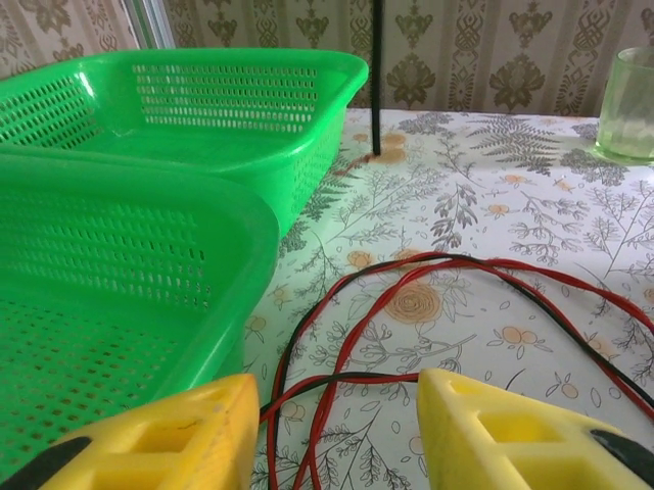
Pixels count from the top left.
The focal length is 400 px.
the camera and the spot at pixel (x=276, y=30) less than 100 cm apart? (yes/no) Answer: yes
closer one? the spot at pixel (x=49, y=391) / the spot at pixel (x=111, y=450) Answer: the spot at pixel (x=111, y=450)
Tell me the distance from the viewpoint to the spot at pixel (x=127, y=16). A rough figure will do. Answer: 58 cm
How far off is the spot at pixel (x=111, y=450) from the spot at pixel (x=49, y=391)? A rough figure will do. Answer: 22 cm
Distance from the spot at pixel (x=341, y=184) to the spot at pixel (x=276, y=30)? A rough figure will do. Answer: 32 cm
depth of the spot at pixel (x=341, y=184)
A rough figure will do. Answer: 40 cm
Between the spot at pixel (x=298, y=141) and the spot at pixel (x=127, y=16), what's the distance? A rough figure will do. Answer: 51 cm
